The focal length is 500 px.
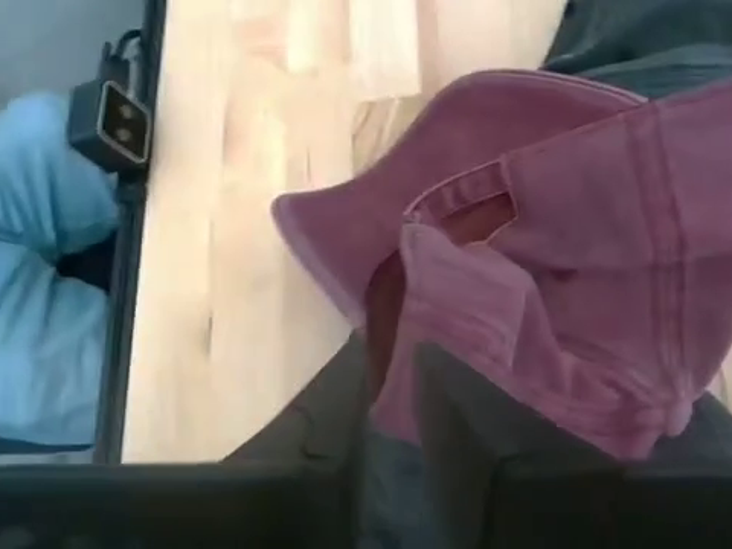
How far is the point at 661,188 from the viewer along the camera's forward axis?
0.638ft

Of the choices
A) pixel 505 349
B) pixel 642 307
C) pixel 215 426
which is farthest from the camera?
pixel 215 426

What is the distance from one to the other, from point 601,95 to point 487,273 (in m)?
0.11

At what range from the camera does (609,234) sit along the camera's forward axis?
8.35 inches

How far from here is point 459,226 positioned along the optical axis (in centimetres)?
25.0

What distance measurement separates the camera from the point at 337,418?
6.9 centimetres

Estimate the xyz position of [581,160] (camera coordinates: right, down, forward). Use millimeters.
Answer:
(92, -49, 215)

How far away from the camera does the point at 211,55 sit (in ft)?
1.20

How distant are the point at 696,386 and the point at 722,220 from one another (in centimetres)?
7.2

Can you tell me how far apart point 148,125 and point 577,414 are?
12.73 inches

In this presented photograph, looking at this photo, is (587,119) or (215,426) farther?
(215,426)

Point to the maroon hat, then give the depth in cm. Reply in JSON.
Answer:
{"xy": [578, 261], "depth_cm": 22.2}

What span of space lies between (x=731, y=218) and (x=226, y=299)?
259 millimetres

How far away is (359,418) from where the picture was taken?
7.1 centimetres

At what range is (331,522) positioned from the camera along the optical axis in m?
0.04

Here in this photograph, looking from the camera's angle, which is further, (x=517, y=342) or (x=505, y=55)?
(x=505, y=55)

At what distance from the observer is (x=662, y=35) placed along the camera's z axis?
25.0 centimetres

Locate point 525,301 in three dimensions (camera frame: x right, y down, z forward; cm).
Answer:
(5.8, 1.0, 18.3)
